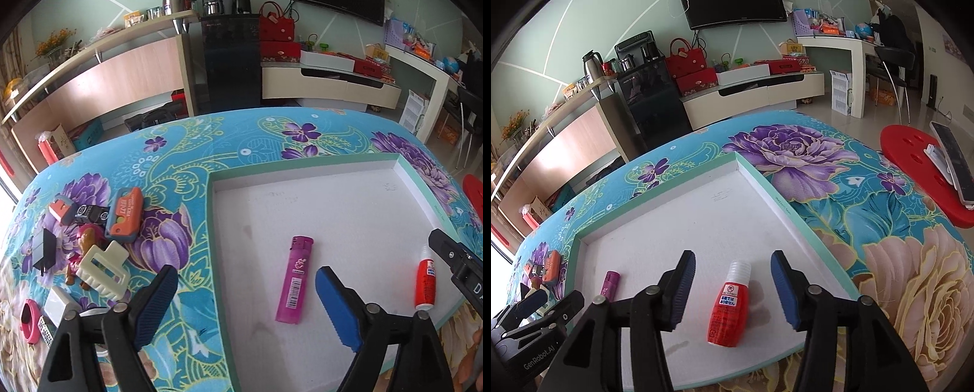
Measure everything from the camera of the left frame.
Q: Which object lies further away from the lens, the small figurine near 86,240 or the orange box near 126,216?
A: That would be the orange box.
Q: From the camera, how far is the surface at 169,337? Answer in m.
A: The surface at 169,337 sits about 0.127 m away.
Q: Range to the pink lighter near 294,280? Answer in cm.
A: 14.6 cm.
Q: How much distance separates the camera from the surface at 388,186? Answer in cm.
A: Its depth is about 22.4 cm.
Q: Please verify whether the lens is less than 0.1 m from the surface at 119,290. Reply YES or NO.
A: NO
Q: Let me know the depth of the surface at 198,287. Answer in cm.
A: Somewhere near 15.9 cm.
